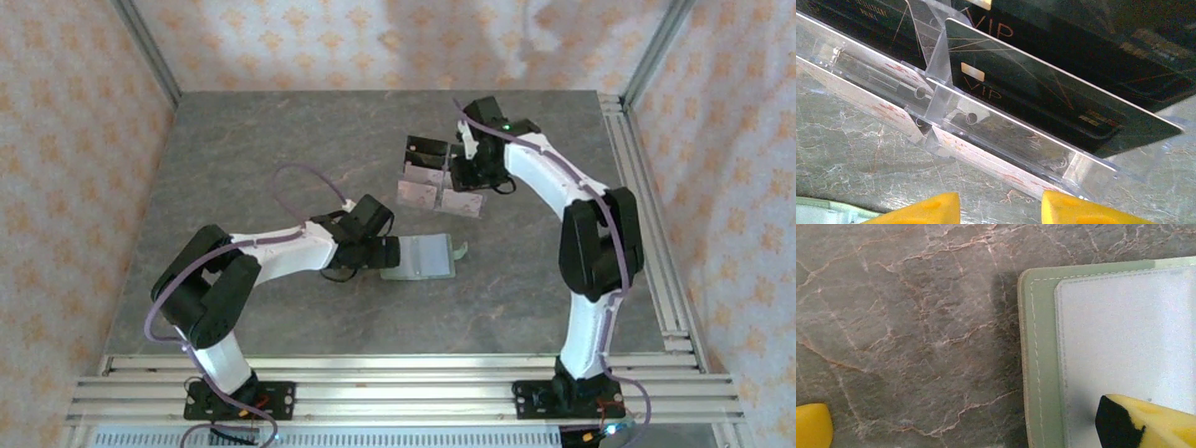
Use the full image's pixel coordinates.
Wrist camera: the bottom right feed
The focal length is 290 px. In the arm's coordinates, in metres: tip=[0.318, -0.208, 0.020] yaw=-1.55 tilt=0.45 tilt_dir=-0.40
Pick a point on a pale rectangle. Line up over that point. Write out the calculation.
Pale rectangle: at (1130, 340)
Where the gripper would land: (957, 400)
Offset right in the image ≈ 0.061 m
Offset up in the image ≈ 0.021 m
Image right, in the arm's axes = (cos(yaw), sin(yaw)) = (cos(-1.55), sin(-1.55)) = (0.021, -1.000)
Image up, in the arm's axes = (-sin(yaw), cos(yaw)) = (1.000, 0.021)
Move = offset right × image right + offset up × image up = 0.061 × (0.021, -1.000) + 0.021 × (1.000, 0.021) = (0.022, -0.061) m
New position = tip + move = (0.318, -0.208) + (0.022, -0.061) = (0.340, -0.269) m
Length of the move = √(0.022² + (-0.061)²) = 0.065 m
Lined up to begin with (within 0.02 m)? 0.065 ≥ 0.02, so no
